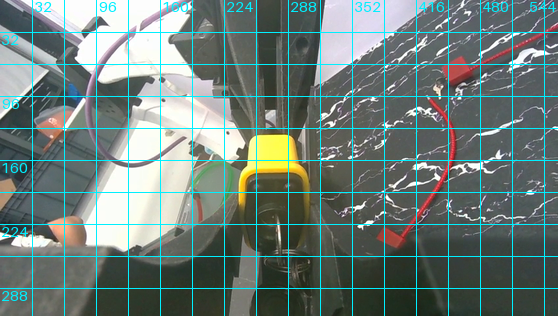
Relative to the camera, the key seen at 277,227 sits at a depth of 0.120 metres.
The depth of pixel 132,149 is 2.006 metres.
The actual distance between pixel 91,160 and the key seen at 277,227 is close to 2.507 metres.
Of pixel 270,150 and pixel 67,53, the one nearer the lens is pixel 270,150.
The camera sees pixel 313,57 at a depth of 0.176 metres.
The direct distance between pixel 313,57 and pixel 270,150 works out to 0.079 metres.
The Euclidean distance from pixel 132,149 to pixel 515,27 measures 2.117 metres.
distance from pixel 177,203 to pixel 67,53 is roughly 0.767 metres
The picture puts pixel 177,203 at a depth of 1.069 metres.
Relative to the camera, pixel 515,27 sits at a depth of 0.407 metres.
